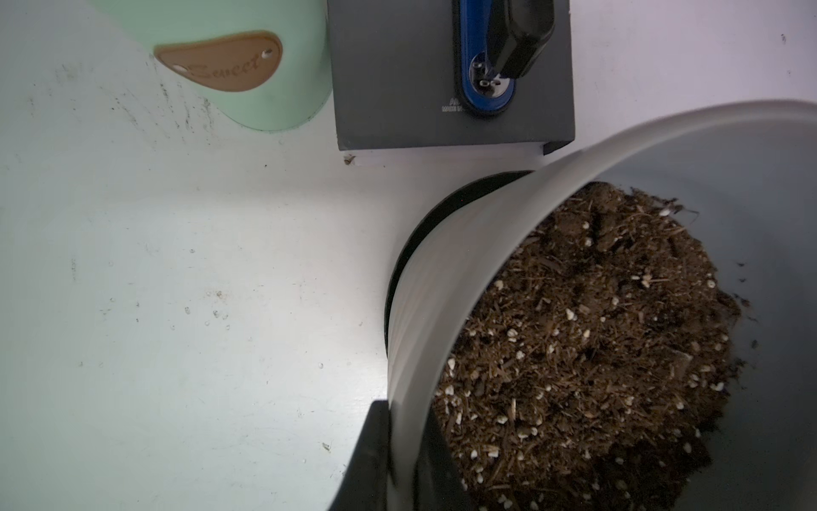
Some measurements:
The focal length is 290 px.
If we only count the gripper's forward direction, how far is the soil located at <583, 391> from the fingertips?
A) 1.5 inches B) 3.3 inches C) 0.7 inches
A
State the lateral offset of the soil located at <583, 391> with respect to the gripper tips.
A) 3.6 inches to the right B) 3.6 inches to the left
A
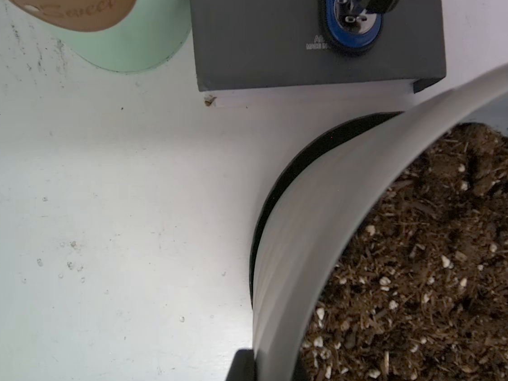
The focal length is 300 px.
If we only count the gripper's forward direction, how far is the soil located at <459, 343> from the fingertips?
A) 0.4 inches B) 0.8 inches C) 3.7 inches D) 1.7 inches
D
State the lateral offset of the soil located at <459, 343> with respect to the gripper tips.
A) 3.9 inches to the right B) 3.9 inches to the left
A
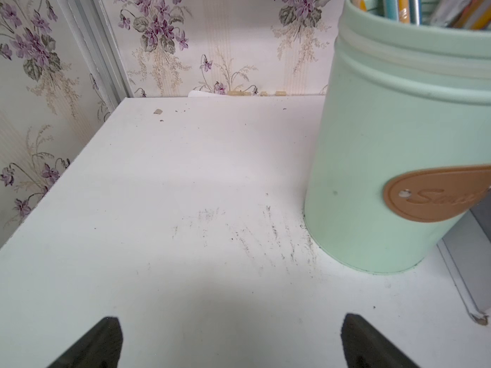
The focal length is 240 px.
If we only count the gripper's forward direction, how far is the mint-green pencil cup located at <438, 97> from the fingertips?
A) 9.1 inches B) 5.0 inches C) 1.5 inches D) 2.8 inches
C
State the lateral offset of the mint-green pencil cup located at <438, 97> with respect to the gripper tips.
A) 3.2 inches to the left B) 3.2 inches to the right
B
